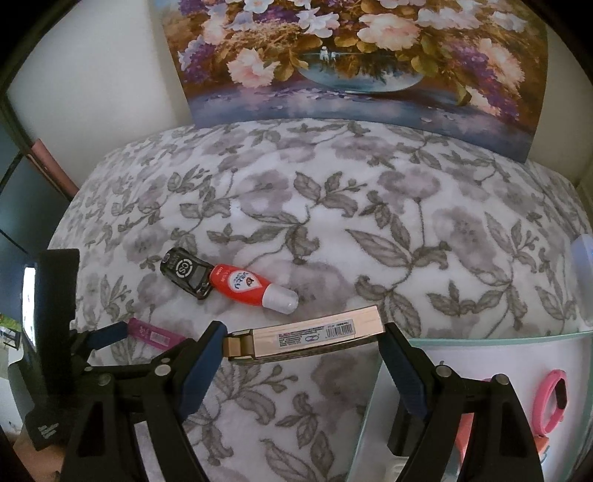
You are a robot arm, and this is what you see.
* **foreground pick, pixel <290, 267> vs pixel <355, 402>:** pixel <355, 402>
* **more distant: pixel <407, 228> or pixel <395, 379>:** pixel <407, 228>
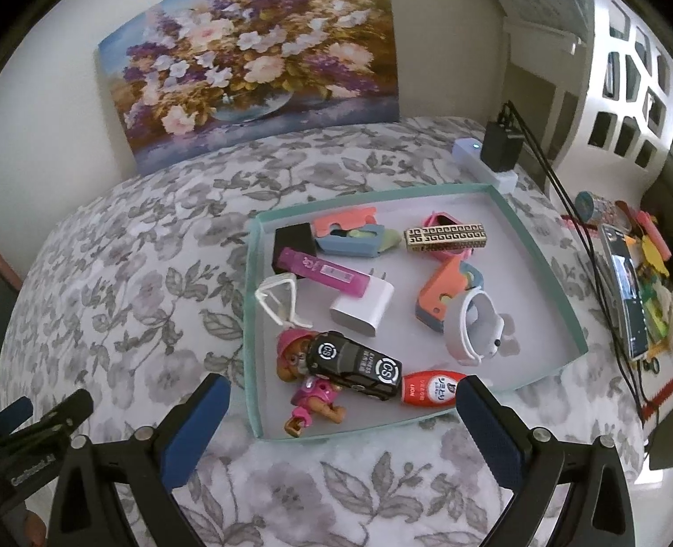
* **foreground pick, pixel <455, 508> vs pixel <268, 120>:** pixel <455, 508>
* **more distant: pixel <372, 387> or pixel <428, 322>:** pixel <428, 322>
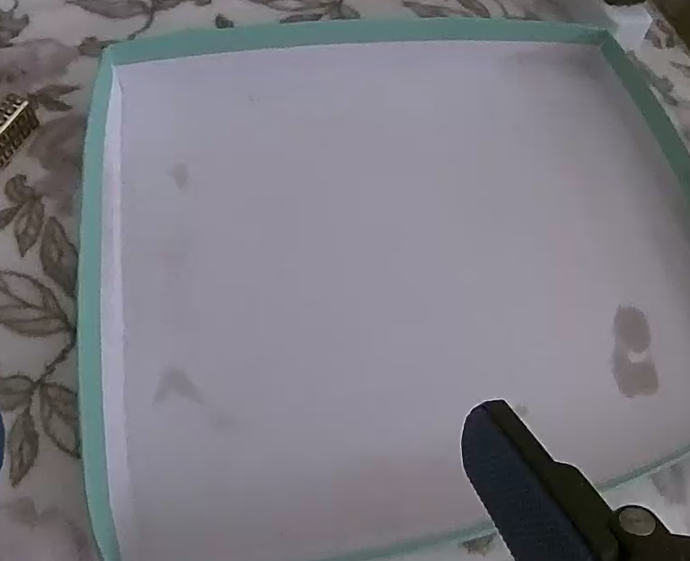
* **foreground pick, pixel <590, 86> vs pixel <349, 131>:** pixel <349, 131>
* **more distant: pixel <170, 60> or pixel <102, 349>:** pixel <170, 60>
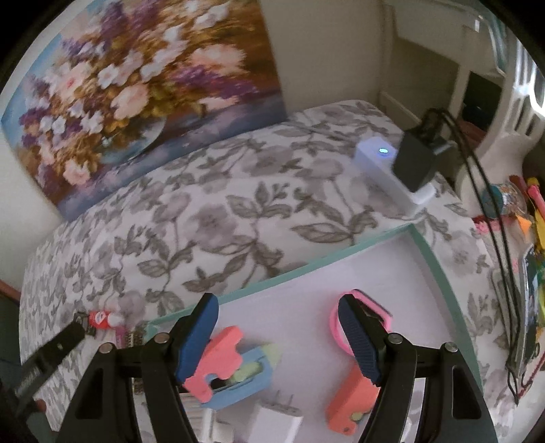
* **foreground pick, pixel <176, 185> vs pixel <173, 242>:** pixel <173, 242>
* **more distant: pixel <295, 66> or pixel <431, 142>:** pixel <295, 66>
